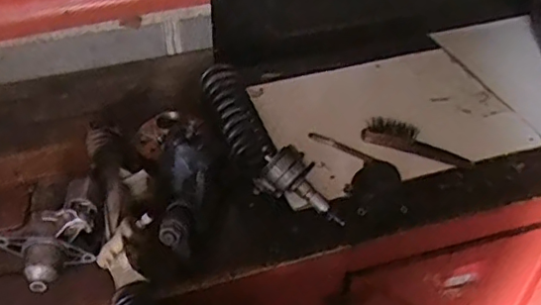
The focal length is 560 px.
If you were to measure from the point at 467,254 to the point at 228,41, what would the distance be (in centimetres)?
63.1

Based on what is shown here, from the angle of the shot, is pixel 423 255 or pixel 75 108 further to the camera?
pixel 75 108

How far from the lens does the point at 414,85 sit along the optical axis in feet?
3.98

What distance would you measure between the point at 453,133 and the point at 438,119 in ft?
0.14

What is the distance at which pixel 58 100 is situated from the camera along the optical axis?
1.15 meters

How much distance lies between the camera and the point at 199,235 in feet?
2.87

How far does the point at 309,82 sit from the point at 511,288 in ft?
2.01

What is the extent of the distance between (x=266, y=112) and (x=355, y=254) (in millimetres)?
372

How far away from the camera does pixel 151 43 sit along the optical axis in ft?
4.14

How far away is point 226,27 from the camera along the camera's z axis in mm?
1151

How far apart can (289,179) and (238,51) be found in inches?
15.57

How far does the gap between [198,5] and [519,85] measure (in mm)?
759

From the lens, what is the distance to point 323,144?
41.52 inches

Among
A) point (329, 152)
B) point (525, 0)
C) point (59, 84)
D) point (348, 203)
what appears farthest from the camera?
point (525, 0)

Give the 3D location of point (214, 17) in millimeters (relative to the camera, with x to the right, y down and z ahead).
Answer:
(-114, -275, 1141)

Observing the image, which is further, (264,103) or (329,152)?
(264,103)

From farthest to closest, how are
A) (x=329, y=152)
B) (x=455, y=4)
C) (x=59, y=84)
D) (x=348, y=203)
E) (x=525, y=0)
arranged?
(x=455, y=4)
(x=525, y=0)
(x=59, y=84)
(x=329, y=152)
(x=348, y=203)

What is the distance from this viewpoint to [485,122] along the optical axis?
1138 mm

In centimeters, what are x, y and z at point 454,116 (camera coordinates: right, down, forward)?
(38.0, -7.5, 115.8)

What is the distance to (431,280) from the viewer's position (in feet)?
3.45

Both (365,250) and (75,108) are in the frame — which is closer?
(365,250)

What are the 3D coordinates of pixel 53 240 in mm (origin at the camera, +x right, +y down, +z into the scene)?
(-322, 130, 829)

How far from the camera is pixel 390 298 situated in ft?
3.28
